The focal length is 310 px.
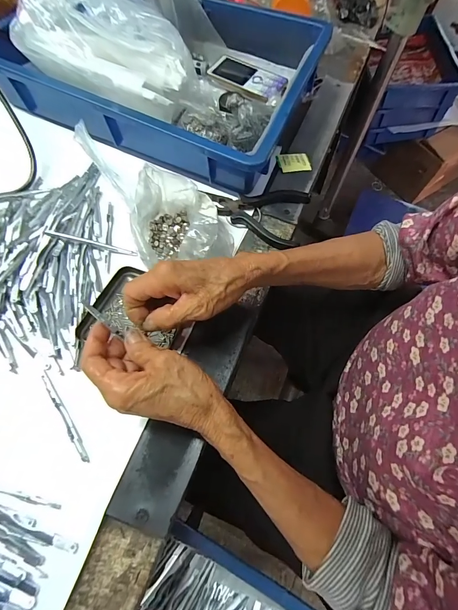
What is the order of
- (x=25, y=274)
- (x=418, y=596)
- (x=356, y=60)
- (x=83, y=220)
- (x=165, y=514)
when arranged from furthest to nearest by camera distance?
1. (x=356, y=60)
2. (x=83, y=220)
3. (x=25, y=274)
4. (x=165, y=514)
5. (x=418, y=596)

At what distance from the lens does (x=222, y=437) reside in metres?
0.233

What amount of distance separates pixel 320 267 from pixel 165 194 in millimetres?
214

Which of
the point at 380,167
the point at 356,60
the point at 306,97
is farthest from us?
the point at 380,167

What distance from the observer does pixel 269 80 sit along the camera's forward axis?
0.480 m

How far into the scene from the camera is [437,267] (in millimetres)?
295

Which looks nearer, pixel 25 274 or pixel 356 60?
pixel 25 274

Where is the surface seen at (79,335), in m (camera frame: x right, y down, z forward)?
(-0.151, 0.030, 0.326)

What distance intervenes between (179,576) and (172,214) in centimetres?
43.0

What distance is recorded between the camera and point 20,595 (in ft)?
0.794

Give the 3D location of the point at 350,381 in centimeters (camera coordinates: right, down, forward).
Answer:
(13.7, 8.5, 33.9)

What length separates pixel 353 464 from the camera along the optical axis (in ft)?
0.942

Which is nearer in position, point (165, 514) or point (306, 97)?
point (165, 514)

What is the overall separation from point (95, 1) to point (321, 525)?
0.583 m

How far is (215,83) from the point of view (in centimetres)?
50.6

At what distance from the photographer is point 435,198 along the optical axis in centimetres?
136.2

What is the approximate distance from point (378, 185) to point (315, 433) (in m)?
1.332

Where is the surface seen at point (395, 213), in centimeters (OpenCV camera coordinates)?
(63.0, -34.6, 112.8)

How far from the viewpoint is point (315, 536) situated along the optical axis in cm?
22.4

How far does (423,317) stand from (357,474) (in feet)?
0.503

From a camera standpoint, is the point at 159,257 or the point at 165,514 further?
the point at 159,257

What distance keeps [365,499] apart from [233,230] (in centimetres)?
32.0

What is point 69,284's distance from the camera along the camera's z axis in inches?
14.01
